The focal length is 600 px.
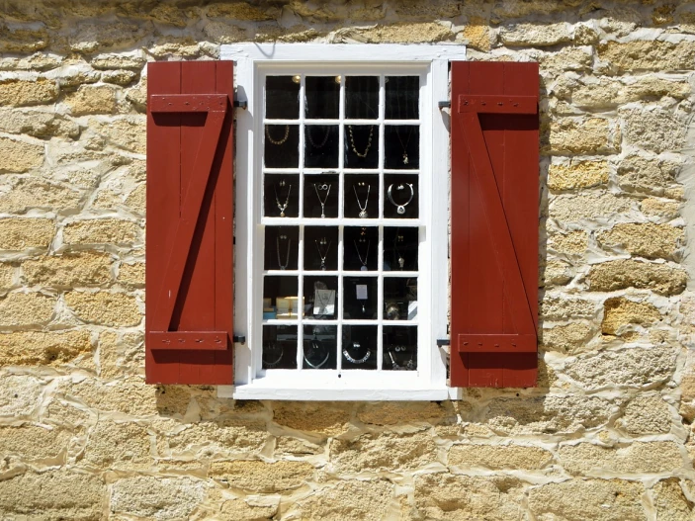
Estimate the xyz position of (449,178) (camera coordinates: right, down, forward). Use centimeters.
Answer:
(54, -43, 314)

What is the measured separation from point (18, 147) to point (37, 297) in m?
0.81

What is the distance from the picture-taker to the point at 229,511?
10.3 feet

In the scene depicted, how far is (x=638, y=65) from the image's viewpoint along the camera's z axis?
3.11 metres

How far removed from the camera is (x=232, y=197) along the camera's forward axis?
3.12 metres

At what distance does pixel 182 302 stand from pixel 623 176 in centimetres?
239

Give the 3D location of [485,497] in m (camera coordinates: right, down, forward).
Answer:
(0.72, 1.24, 3.11)

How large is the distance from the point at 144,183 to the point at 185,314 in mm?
738

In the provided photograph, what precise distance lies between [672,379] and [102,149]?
3247 mm

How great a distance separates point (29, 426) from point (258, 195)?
5.72 ft

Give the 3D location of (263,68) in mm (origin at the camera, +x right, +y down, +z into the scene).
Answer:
(-451, -1031, 3213)

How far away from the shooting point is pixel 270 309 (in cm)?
327

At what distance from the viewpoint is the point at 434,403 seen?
124 inches

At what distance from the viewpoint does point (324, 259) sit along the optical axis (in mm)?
3271

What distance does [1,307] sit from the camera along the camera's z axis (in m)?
3.22

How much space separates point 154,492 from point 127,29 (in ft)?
8.12

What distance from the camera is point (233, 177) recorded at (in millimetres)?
3145

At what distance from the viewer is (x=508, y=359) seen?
121 inches
